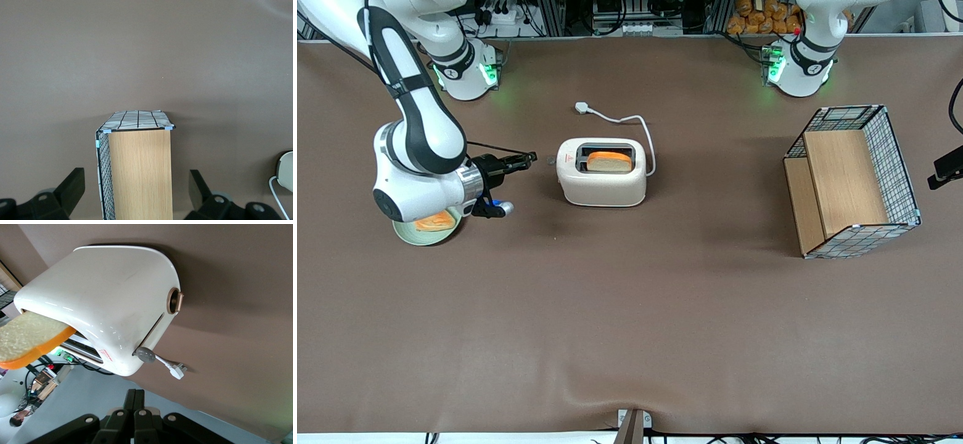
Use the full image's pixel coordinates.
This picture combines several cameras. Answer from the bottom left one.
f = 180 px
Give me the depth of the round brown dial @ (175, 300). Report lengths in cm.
25.2cm, roughly.

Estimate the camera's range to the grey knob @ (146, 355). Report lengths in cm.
Its depth is about 19.5cm.

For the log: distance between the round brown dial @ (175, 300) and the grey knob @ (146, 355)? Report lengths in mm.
Roughly 99mm.

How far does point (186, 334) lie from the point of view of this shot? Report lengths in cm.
It's 36.1cm away.

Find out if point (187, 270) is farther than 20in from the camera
nope

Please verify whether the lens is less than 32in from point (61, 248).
yep

